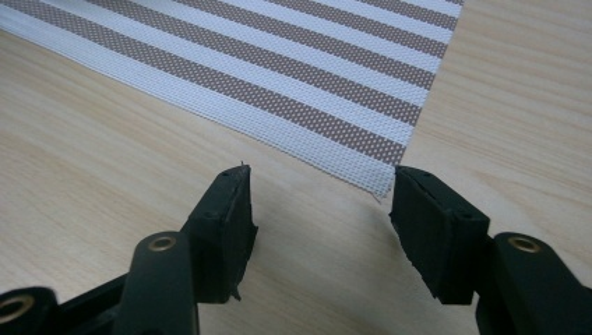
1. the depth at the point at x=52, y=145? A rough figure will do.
5 inches
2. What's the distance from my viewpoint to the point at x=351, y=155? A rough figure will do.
5 inches
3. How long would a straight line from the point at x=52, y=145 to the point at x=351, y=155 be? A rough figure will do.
5 inches
